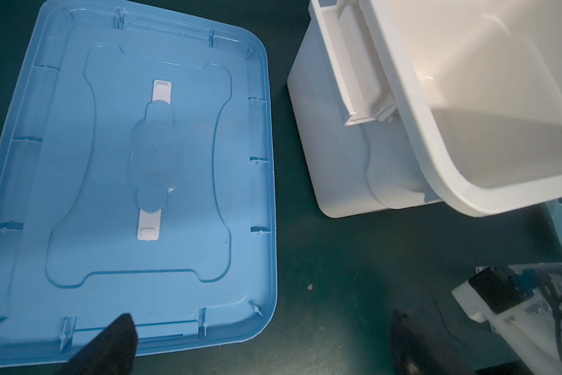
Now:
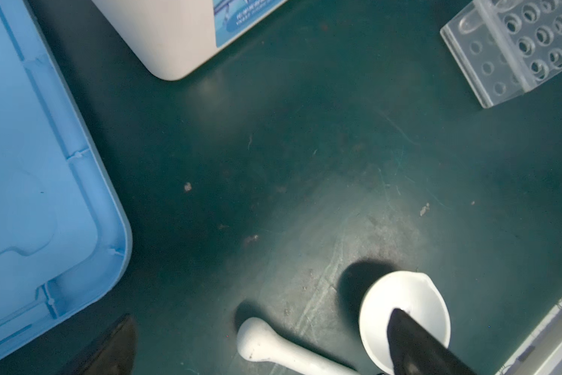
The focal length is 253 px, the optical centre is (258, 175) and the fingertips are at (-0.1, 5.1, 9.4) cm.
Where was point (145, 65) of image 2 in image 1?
[317, 199]
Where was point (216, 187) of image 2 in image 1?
[326, 297]
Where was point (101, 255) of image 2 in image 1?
[244, 307]
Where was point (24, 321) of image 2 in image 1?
[179, 329]
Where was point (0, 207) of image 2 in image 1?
[199, 238]
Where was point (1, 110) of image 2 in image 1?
[228, 179]
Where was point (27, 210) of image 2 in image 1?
[214, 249]
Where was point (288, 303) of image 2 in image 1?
out of view
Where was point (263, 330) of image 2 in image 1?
out of view
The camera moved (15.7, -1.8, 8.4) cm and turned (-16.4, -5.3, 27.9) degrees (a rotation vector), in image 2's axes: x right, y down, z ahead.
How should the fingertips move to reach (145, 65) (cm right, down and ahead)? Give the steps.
Same point in image 1: (317, 199)
Lens distortion: small
Without the rotation = (317, 199) rotated by (16.4, 5.3, -27.9) degrees = (330, 90)
Parallax in x = 330 − 145 = 185 px
Pixels from centre = 330 − 258 = 72 px
Depth = (focal length × move right − pixels from centre × move ahead) ÷ parallax = (253 × 15.7 − 72 × 8.4) ÷ 185 = (3972.1 − 604.8) ÷ 185 = 3367.3 ÷ 185 = 18.2 cm
Right of the camera ≈ -8.2 cm
Down from the camera ≈ -7.5 cm
From the fingertips = (right, down, depth) − fingertips = (-8.2, -7.5, 18.2) − (-0.1, 5.1, 9.4) = (-8.1, -12.6, 8.8) cm
Would closing now pinch that exact spot? no
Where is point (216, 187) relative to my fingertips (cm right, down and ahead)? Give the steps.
Same point in image 1: (326, 297)
Lens distortion: small
Without the rotation = (326, 297) rotated by (16.4, 5.3, -27.9) degrees = (377, 174)
Parallax in x = 377 − 216 = 161 px
Pixels from centre = 377 − 258 = 119 px
Depth = (focal length × move right − pixels from centre × move ahead) ÷ parallax = (253 × 15.7 − 119 × 8.4) ÷ 161 = (3972.1 − 999.6) ÷ 161 = 2972.5 ÷ 161 = 18.5 cm
Right of the camera = (x − centre x) × depth ÷ focal length = (216 − 258) × 18.5 ÷ 253 = -3.1 cm
Down from the camera = (y − centre y) × depth ÷ focal length = (187 − 175) × 18.5 ÷ 253 = 0.9 cm
From the fingertips = (right, down, depth) − fingertips = (-3.1, 0.9, 18.5) − (-0.1, 5.1, 9.4) = (-3.0, -4.2, 9.1) cm
Would closing now pinch that exact spot? no
